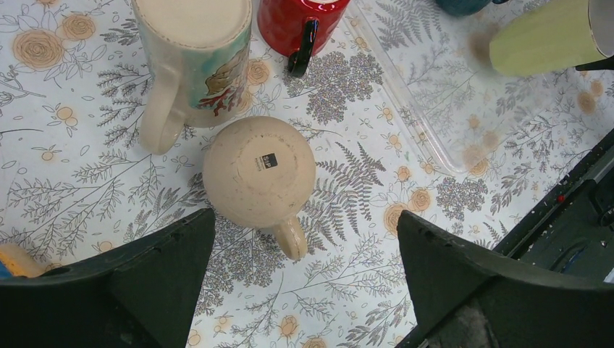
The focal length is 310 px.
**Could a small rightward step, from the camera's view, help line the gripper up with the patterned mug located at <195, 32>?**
no

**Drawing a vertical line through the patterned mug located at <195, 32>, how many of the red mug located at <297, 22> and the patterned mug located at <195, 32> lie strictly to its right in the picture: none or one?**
one

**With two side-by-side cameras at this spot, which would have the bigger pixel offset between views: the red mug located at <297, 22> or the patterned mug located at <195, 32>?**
the patterned mug

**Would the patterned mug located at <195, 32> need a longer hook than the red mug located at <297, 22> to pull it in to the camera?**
no

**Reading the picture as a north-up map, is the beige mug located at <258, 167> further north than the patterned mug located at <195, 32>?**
no

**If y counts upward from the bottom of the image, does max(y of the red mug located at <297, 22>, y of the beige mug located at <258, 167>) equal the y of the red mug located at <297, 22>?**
yes

